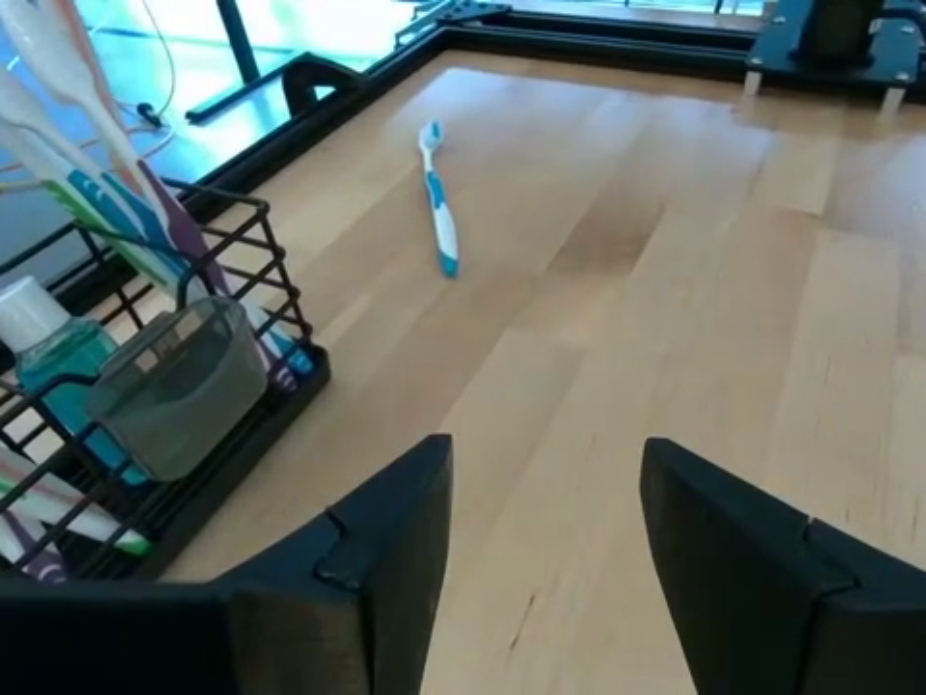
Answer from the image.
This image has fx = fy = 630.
- Need to know: does aligning with the blue-and-white toothbrush at pixel (433,134) require a leftward move of the jaws?
- yes
- Need to know: does aligning with the white cap at pixel (22,315) require a leftward move of the jaws?
- yes
- How far away along the pointing direction is the blue-and-white toothbrush at pixel (433,134) from the gripper fingertips? Use a full sentence.
- Looking down the gripper's axis, the fingertips are behind the blue-and-white toothbrush at pixel (433,134) by 16.5 in.
